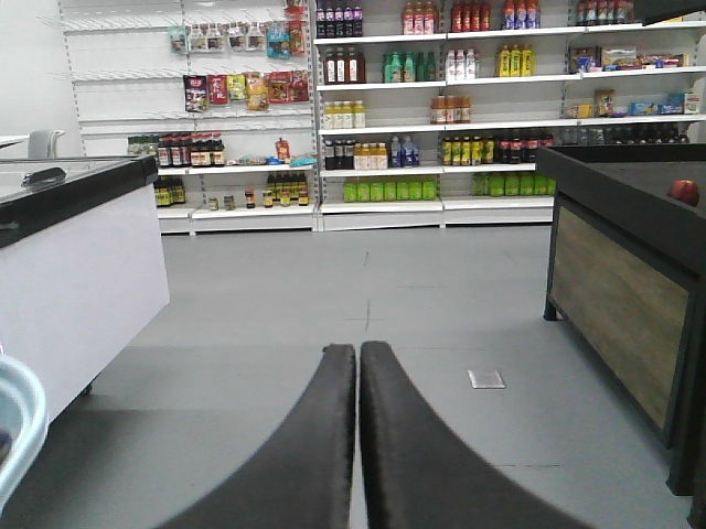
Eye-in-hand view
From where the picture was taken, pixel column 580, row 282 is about 202.0 centimeters away.
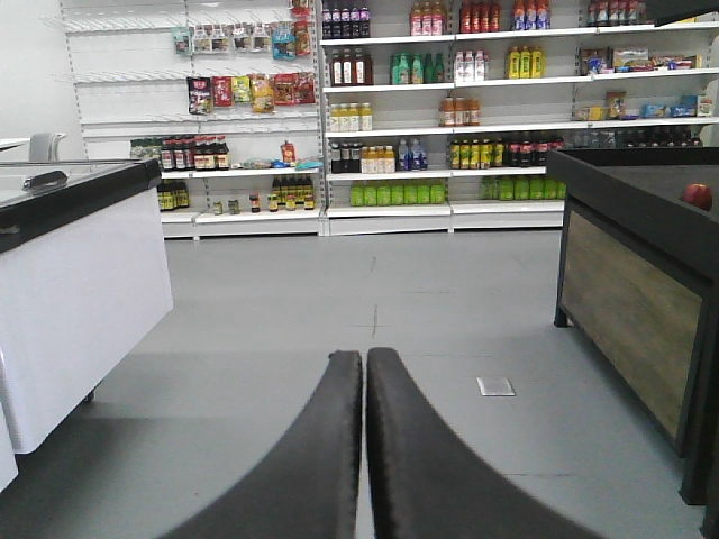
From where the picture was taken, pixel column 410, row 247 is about 368.5 centimeters away.
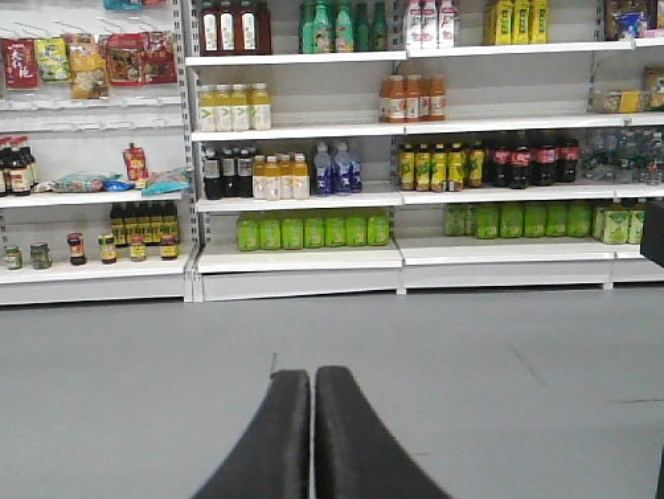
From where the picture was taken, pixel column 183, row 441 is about 177.3 centimeters away.
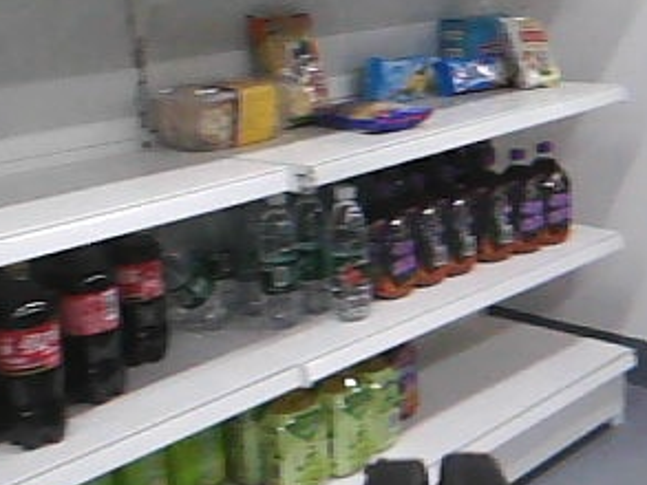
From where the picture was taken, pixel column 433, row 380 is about 213.8 centimeters away.
